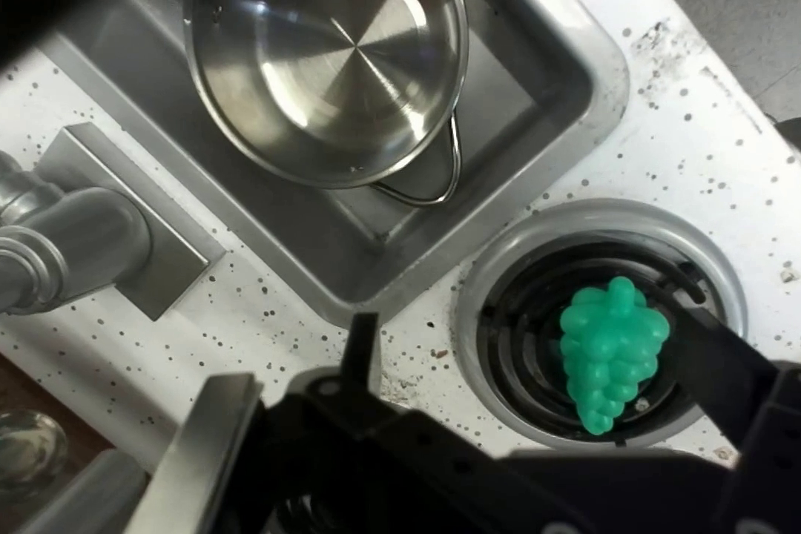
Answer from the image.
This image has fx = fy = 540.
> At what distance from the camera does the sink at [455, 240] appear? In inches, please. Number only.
10.0
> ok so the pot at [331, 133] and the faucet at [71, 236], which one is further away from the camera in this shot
pot
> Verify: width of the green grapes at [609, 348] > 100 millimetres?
nope
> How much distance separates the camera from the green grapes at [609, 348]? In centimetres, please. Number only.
20.6
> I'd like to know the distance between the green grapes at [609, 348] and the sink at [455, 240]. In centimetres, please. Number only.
8.6
